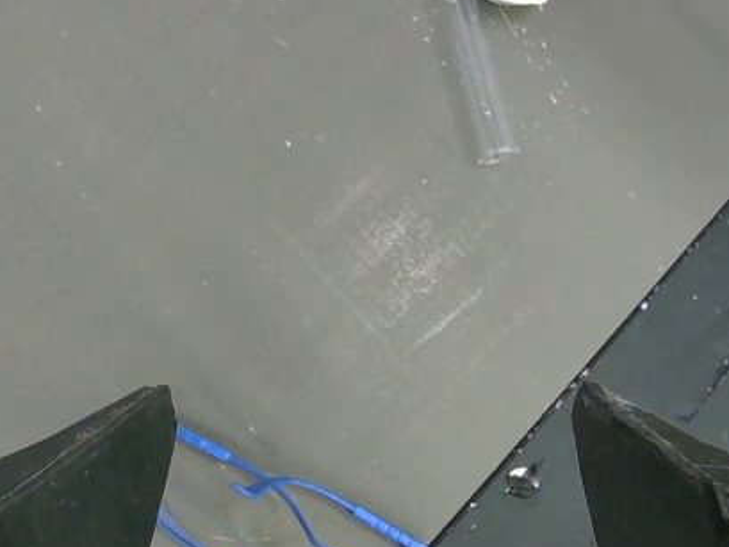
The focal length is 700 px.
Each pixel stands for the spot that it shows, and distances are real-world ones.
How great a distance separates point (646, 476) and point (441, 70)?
310 mm

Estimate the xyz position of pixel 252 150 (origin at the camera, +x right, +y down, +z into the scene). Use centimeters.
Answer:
(-5.6, -6.1, 35.0)

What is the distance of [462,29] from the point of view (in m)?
0.39

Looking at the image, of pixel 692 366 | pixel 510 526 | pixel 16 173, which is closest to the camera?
pixel 16 173

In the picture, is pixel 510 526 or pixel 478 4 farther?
pixel 478 4

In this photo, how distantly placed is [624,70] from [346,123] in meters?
0.17

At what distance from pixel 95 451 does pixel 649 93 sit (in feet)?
1.29

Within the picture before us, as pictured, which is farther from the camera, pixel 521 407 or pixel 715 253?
pixel 715 253

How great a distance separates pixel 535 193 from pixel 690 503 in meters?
0.30

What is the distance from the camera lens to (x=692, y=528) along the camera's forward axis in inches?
3.58

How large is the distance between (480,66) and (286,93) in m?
0.11

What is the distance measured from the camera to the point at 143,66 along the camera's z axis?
0.34 meters

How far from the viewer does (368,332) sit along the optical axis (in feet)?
1.14

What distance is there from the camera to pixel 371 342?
13.61 inches

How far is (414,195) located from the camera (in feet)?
1.20

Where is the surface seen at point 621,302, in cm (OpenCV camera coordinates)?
(14.1, 1.6, 38.3)

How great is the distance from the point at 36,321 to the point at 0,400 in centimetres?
3.7

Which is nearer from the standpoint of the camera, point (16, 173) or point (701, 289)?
point (16, 173)

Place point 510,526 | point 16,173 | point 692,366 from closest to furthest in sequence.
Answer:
point 16,173 < point 510,526 < point 692,366

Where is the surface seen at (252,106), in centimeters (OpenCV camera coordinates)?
(-5.6, -8.3, 35.4)

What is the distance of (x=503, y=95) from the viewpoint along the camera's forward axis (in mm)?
389

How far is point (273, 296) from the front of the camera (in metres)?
0.34

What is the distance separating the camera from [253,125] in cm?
35.2
